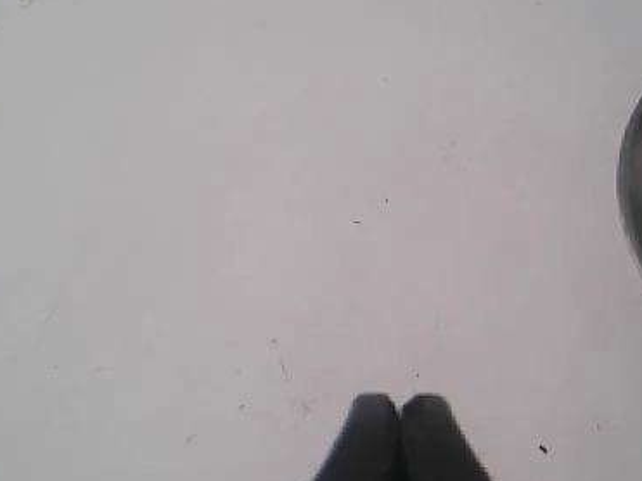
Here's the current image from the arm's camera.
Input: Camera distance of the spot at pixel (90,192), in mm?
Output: The camera is 342 mm from the spot at pixel (90,192).
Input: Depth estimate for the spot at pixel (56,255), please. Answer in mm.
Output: That's 321 mm.
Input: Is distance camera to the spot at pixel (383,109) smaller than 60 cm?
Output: yes
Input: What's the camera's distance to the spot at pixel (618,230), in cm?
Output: Around 29.4 cm.
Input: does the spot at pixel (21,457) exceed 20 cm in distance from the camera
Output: yes
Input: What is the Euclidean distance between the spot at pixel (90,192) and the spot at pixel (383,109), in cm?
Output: I get 12.3 cm.
